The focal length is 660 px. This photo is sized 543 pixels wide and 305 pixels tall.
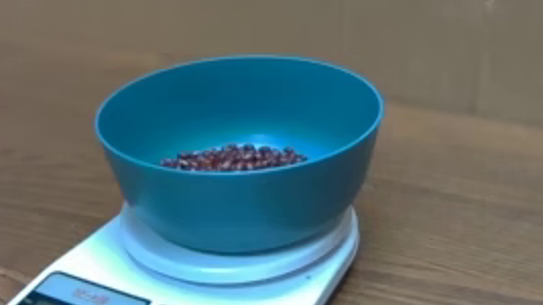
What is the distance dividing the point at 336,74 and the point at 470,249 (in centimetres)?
14.9

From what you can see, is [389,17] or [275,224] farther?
[389,17]

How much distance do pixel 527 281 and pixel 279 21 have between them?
0.41 m

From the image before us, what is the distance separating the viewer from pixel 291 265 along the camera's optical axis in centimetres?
37.2

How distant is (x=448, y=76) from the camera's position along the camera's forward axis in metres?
0.63

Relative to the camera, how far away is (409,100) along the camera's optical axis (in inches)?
26.13

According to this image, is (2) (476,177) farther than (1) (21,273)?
Yes

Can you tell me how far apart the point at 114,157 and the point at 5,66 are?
19.37 inches

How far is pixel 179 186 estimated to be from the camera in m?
0.34

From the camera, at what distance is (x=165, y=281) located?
1.258 feet

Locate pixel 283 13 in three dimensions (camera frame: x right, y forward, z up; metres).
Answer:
(0.015, 0.701, 0.148)

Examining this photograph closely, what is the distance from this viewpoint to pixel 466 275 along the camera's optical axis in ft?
1.35

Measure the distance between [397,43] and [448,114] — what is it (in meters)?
0.09

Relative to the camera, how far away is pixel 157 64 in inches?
30.73

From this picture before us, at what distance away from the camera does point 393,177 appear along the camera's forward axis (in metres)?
0.52

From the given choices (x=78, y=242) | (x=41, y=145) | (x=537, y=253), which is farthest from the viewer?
(x=41, y=145)

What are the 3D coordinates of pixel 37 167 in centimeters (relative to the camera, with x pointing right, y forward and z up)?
(-18.6, 56.4, -1.2)

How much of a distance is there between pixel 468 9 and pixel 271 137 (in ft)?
0.82

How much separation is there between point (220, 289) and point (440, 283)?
0.448ft

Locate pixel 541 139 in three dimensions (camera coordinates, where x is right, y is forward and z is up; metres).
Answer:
(0.248, 0.579, 0.012)

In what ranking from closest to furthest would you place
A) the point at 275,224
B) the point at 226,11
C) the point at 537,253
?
the point at 275,224 → the point at 537,253 → the point at 226,11

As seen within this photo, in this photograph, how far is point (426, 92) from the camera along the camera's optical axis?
65.3 centimetres

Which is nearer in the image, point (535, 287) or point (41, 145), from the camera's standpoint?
point (535, 287)
